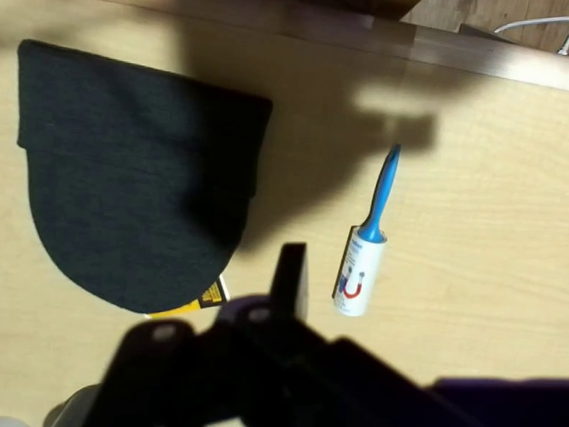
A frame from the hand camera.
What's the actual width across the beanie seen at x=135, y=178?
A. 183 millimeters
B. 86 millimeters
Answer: A
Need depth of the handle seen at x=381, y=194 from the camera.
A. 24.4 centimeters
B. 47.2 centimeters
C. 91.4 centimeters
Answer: B
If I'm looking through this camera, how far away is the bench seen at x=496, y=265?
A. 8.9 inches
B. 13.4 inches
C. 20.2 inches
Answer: C
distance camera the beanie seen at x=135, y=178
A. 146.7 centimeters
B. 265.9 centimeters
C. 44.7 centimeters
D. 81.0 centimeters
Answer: C
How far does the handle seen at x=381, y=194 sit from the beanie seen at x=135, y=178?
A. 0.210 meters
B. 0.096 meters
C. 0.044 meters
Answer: A
